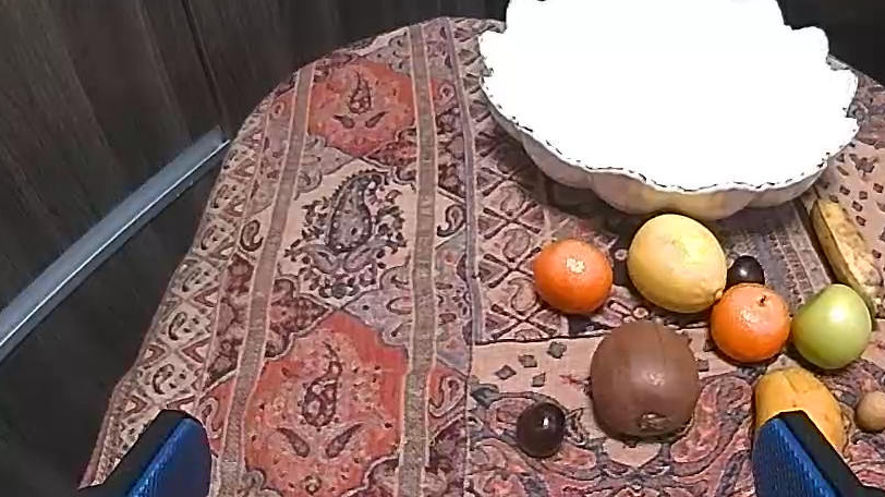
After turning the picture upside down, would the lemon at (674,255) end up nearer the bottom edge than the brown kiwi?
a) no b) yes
b) yes

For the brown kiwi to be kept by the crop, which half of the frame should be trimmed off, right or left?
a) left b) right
a) left

